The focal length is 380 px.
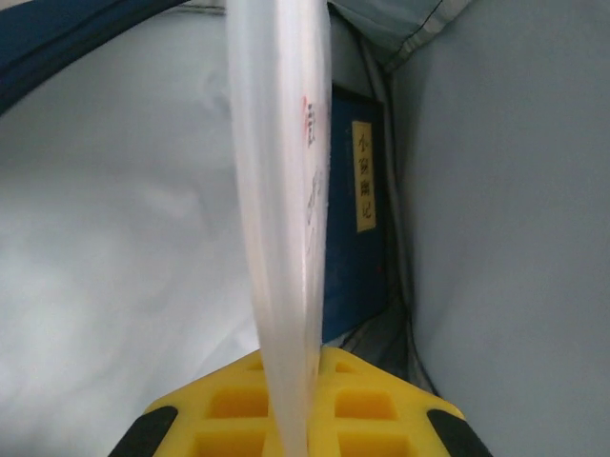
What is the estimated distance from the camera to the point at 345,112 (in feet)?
0.94

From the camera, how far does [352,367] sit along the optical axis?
8.0cm

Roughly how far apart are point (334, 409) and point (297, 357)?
0.55 inches

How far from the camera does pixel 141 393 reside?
22.5 cm

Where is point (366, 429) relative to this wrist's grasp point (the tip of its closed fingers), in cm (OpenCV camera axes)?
(1.0, -0.3, -3.6)

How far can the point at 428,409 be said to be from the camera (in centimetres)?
6.3

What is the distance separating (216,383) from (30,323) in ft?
0.53

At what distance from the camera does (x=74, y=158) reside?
18.4cm

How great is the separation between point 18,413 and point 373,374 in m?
0.19

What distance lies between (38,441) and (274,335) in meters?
0.20

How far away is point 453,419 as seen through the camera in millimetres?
60

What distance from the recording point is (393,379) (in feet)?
0.24

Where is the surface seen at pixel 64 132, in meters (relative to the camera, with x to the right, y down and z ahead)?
(-0.113, -0.048, 0.178)

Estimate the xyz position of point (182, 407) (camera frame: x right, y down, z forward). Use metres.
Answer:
(-0.020, 0.030, 0.063)

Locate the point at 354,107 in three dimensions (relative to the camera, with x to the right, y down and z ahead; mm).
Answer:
(44, -98, 295)

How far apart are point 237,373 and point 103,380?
17.4cm

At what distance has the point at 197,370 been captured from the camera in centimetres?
24.1

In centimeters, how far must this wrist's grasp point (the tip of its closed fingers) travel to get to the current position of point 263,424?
3.5

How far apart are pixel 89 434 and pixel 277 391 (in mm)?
201

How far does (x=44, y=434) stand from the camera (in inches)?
7.33
